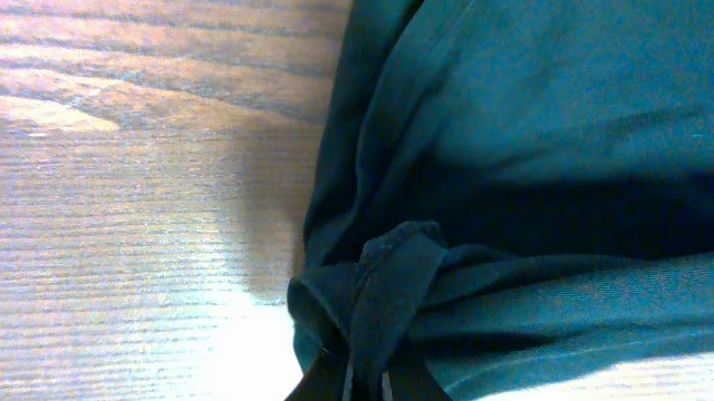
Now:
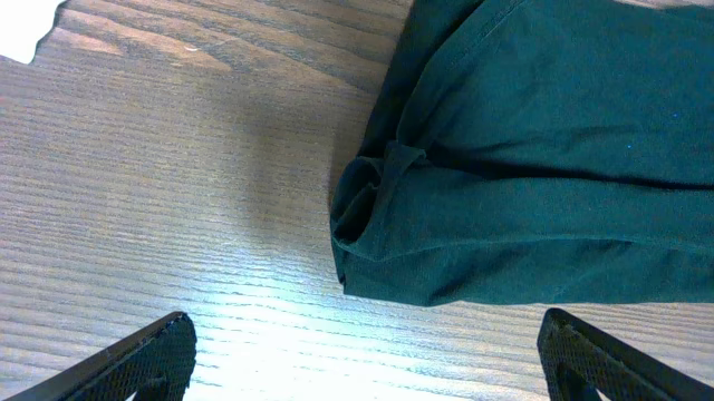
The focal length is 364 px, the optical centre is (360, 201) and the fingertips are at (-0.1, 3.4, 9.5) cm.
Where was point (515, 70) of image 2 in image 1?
[518, 50]
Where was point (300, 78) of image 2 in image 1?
[216, 121]
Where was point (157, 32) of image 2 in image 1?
[2, 94]
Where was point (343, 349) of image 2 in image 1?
out of view
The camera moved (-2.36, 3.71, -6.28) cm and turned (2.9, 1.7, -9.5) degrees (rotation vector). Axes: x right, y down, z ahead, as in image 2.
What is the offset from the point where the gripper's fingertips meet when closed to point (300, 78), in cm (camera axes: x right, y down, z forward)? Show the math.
Match in image 1: (216, 121)
Lens distortion: small
Without the rotation = (216, 121) rotated by (-2.9, -1.7, 9.5) degrees = (219, 116)
Parallax in x = 219 - 300 = -81 px
Pixels from centre = 219 - 360 = -141 px
Depth = (focal length × move right - pixels from centre × move ahead) / parallax = (364 × (-2.36) - (-141) × (-6.28)) / (-81) = (-859.04 - 885.48) / (-81) = -1744.52 / (-81) = 21.5 cm
Right of the camera = (x - centre x) × depth / focal length = (300 - 360) × 21.5 / 364 = -3.5 cm
Down from the camera = (y - centre y) × depth / focal length = (78 - 201) × 21.5 / 364 = -7.3 cm
From the fingertips = (right, down, depth) - fingertips = (-3.5, -7.3, 21.5) - (-0.1, 3.4, 9.5) = (-3.4, -10.7, 12.0) cm
If I closed now, would that point be between the fingertips? no
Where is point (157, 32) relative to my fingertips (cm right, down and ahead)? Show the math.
Match in image 1: (2, 94)
Lens distortion: small
Without the rotation = (2, 94) rotated by (-2.9, -1.7, 9.5) degrees = (8, 52)
Parallax in x = 8 - 157 = -149 px
Pixels from centre = 8 - 360 = -352 px
Depth = (focal length × move right - pixels from centre × move ahead) / parallax = (364 × (-2.36) - (-352) × (-6.28)) / (-149) = (-859.04 - 2210.56) / (-149) = -3069.6 / (-149) = 20.6 cm
Right of the camera ≈ -11.6 cm
Down from the camera ≈ -9.7 cm
From the fingertips = (right, down, depth) - fingertips = (-11.6, -9.7, 20.6) - (-0.1, 3.4, 9.5) = (-11.5, -13.1, 11.1) cm
If I closed now, would that point be between the fingertips? no
